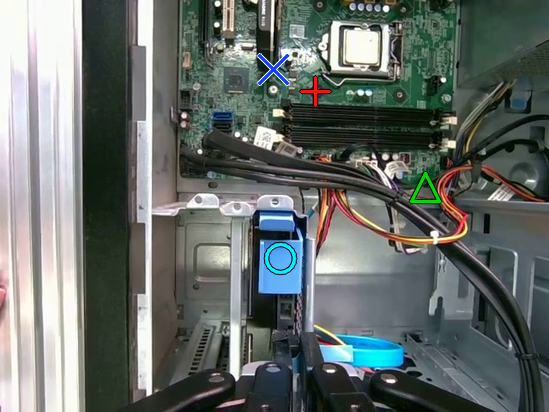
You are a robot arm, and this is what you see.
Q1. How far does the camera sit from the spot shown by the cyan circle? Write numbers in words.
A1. One hundred sixty-two millimetres.

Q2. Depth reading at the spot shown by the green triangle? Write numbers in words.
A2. Three hundred twelve millimetres.

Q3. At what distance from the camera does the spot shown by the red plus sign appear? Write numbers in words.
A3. Two hundred ninety-eight millimetres.

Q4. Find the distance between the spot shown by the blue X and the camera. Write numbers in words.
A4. Two hundred ninety-five millimetres.

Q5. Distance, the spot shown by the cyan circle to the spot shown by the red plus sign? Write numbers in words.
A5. One hundred eighty-nine millimetres.

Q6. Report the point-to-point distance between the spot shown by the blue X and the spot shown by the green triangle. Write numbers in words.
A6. One hundred seventy-five millimetres.

